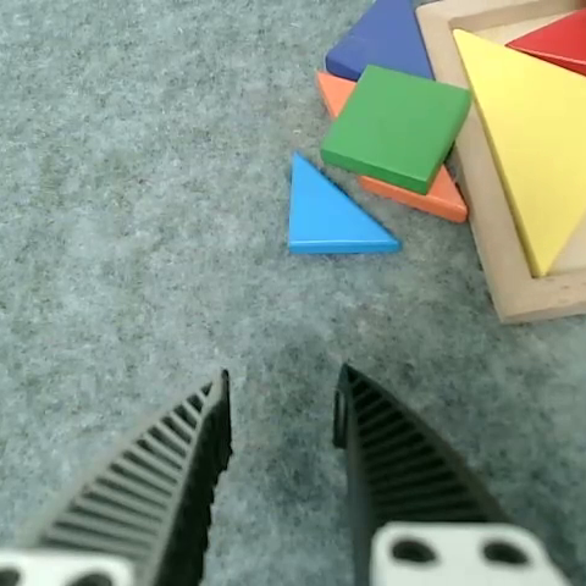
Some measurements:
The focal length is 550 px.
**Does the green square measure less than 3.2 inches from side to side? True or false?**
True.

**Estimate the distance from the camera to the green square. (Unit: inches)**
6.4 inches.

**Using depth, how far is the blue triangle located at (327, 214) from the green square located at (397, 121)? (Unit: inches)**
1.3 inches.

